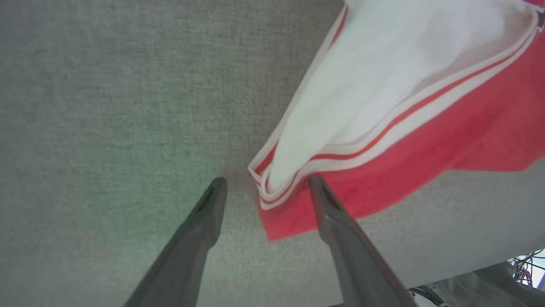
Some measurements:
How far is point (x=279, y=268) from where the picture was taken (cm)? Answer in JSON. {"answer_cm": 15.4}
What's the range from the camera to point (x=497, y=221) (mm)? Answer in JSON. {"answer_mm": 190}
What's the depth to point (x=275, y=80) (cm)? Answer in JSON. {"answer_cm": 9.8}
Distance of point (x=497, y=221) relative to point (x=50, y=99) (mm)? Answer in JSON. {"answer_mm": 338}
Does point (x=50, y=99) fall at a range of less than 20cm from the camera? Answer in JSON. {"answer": true}
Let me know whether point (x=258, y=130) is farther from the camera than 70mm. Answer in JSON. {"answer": true}
